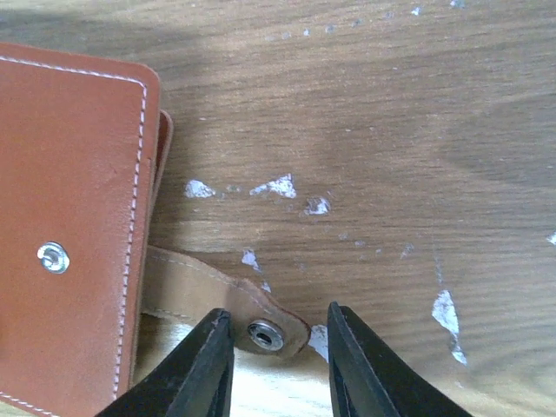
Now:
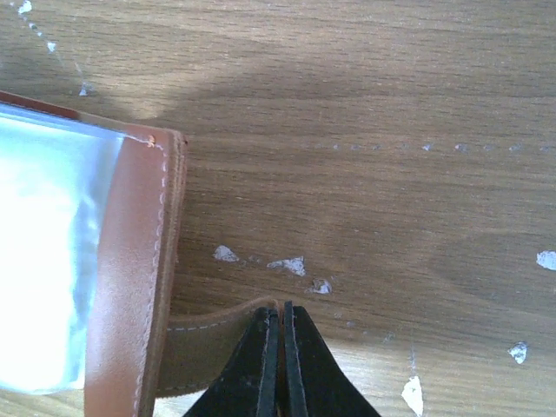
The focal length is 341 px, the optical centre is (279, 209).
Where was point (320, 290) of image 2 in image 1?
[317, 210]
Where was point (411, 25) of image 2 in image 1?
out of view
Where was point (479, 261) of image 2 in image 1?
[499, 138]
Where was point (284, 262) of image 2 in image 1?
[269, 185]
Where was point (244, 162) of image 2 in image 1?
[200, 73]
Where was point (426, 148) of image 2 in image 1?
[416, 12]
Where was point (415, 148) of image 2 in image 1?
[403, 16]
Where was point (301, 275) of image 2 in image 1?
[292, 197]
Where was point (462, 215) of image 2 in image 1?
[471, 86]
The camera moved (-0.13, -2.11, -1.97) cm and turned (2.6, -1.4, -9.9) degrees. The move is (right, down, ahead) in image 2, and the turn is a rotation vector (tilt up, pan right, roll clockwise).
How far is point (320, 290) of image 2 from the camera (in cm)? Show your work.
In image 1: (317, 210)
Lens distortion: small
With the camera's turn undone = (317, 210) rotated by (-2.6, 1.4, 9.9) degrees = (323, 233)
Disparity in y = 233 - 290 = -57 px
Pixels from centre = 233 - 209 = 24 px
Depth = (focal length * move down - pixels from centre * move ahead) / disparity = (341 * (-2.11) - 24 * (-1.97)) / (-57) = (-719.51 - (-47.28)) / (-57) = -672.23 / (-57) = 11.8 cm
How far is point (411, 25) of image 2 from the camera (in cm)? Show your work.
In image 1: out of view, so can't triangulate
Estimated depth: about 10.9 cm
